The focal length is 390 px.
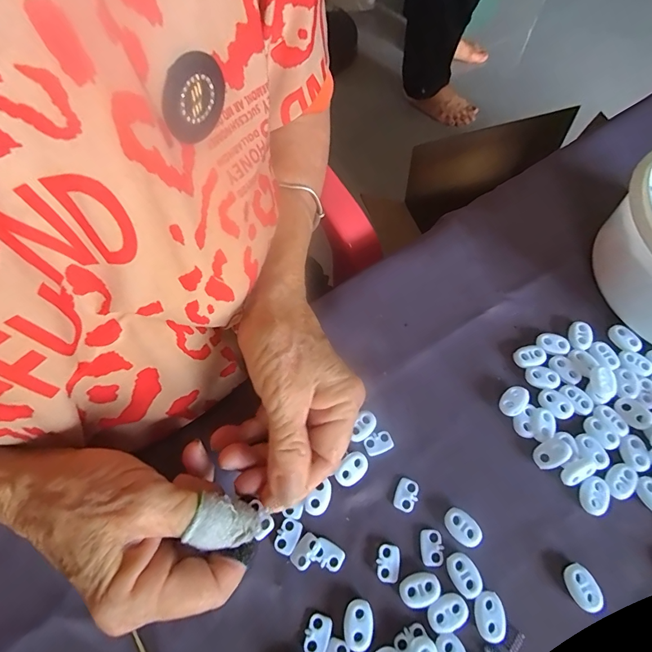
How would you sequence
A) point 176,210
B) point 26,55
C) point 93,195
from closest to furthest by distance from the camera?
point 26,55, point 93,195, point 176,210

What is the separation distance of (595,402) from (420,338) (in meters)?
0.121

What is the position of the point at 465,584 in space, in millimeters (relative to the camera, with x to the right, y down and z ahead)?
(78, 144, 218)

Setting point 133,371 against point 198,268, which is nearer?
point 198,268

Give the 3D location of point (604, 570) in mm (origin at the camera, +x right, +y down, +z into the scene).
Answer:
(159, 139, 223)

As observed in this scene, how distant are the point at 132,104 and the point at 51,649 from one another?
27.5cm

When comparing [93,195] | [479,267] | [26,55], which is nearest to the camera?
[26,55]

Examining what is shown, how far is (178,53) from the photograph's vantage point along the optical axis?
157 mm

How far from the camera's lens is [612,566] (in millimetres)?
224

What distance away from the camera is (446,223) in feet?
1.112

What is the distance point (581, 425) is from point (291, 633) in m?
0.218

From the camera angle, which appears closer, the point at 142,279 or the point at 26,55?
the point at 26,55

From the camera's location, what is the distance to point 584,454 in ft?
0.809

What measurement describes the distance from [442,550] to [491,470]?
0.190ft

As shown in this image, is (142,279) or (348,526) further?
(348,526)

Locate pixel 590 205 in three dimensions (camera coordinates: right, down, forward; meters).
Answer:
(0.232, -0.106, 0.343)

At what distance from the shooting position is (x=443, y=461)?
0.251m

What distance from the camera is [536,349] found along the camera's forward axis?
279mm

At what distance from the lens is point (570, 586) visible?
0.715ft

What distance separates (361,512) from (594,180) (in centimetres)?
35.1

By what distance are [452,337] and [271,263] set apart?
14.7 cm

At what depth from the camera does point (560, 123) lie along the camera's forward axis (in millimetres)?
704

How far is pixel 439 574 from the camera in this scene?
22.3 centimetres
